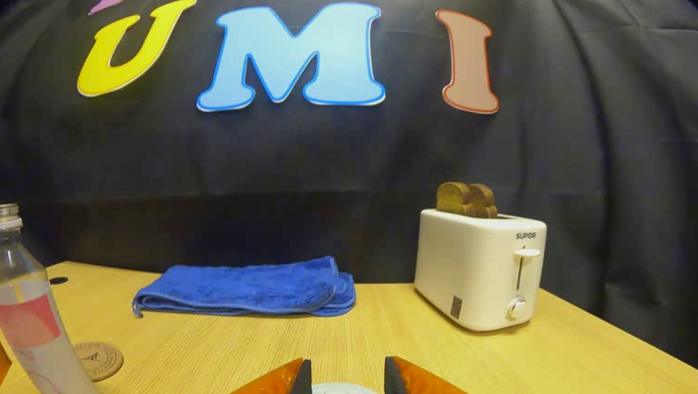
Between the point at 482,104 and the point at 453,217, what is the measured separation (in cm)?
34.6

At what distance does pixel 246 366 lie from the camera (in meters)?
0.244

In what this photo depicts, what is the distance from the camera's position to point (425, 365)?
259 millimetres

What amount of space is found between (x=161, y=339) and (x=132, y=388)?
107 millimetres

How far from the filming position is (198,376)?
0.697 feet

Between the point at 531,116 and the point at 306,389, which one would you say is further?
the point at 531,116

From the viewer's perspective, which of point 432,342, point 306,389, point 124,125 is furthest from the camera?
point 124,125

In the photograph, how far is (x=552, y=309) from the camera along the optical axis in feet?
1.237

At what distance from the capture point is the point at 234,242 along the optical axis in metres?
0.521

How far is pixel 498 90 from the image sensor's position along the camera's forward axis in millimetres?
576

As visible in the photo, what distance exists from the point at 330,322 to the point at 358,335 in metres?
0.051

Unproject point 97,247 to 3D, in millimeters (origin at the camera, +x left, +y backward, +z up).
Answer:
(580, -491, -106)

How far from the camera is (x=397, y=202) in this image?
54.8cm

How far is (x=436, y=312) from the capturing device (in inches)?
15.99

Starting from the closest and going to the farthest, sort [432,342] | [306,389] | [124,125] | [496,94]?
1. [306,389]
2. [432,342]
3. [124,125]
4. [496,94]

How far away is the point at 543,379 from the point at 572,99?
2.231ft

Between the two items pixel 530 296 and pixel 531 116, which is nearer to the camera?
pixel 530 296

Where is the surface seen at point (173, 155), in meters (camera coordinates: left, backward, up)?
(0.334, -0.494, 0.099)

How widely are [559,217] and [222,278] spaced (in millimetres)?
698

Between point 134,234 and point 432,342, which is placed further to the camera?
point 134,234

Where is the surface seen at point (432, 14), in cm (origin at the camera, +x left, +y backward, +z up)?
(-18.9, -55.2, 49.3)

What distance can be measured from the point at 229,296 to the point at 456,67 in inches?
25.77

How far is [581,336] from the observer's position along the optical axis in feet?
0.892
